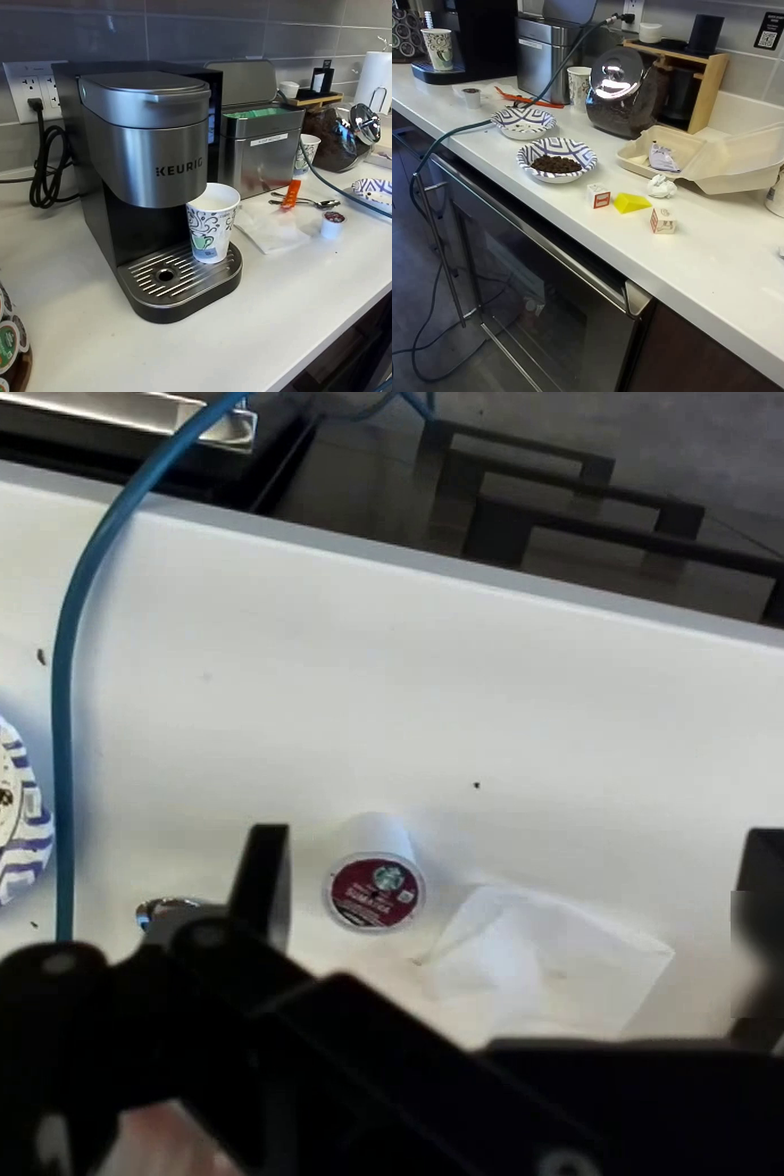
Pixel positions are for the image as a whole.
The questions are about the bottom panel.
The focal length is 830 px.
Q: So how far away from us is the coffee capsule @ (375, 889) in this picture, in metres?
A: About 0.386 metres from the camera.
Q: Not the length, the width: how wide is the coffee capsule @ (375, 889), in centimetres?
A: roughly 4.6 centimetres
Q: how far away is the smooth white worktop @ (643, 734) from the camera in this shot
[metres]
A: Looks like 0.395 metres.
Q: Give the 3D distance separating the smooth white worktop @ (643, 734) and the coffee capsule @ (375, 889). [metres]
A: The distance is about 0.147 metres.
